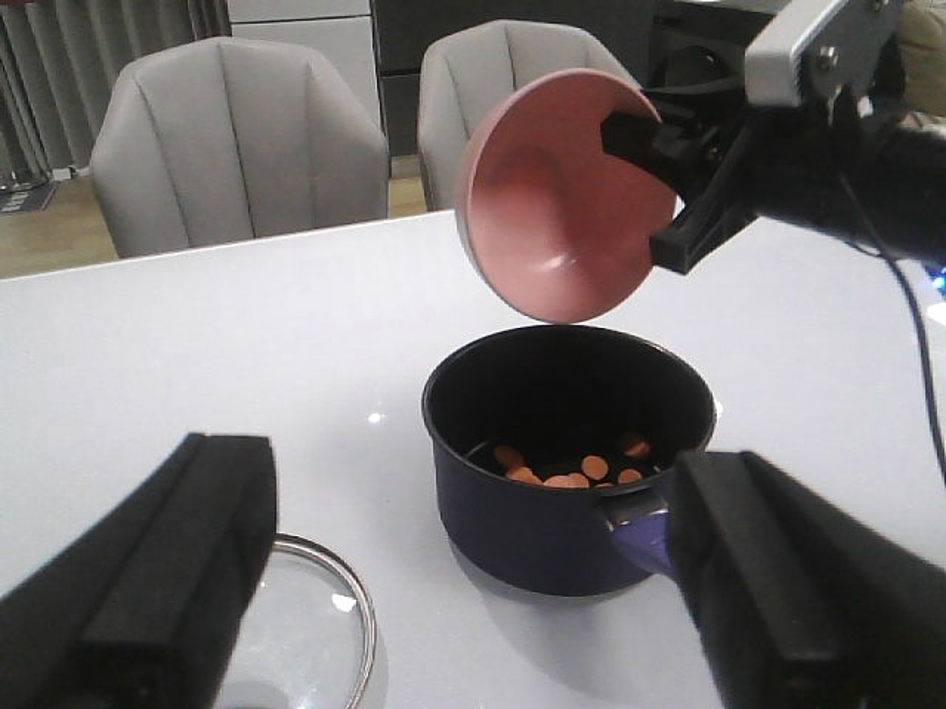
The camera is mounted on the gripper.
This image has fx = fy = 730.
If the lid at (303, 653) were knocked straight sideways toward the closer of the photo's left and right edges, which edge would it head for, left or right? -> Left
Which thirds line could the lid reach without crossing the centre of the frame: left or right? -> Left
